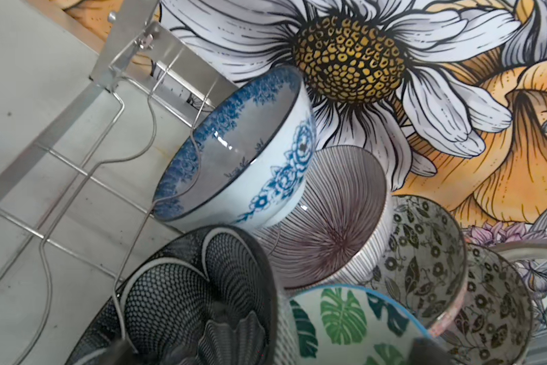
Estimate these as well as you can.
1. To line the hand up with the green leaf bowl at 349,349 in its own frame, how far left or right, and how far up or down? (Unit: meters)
To line the gripper up with the green leaf bowl at 349,349 in its own frame, it should move 0.046m right and 0.091m down.
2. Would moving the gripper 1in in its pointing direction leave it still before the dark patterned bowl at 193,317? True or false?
True
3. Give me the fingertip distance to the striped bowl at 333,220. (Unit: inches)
The fingertips are 7.7in from the striped bowl at 333,220.
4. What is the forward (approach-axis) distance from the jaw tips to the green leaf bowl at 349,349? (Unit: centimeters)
Approximately 7.0cm.
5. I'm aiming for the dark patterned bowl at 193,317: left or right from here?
Going by the photo, left.
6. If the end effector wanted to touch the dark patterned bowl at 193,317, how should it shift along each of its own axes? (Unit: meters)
Using the gripper's own axes, the move from the fingertips to the dark patterned bowl at 193,317 is 0.036m left, 0.053m down and 0.059m forward.
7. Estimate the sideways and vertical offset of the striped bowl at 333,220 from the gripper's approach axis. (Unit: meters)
To center the striped bowl at 333,220 on the tool axis, the gripper moves 0.053m right and 0.079m down.
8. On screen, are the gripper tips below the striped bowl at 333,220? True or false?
True.
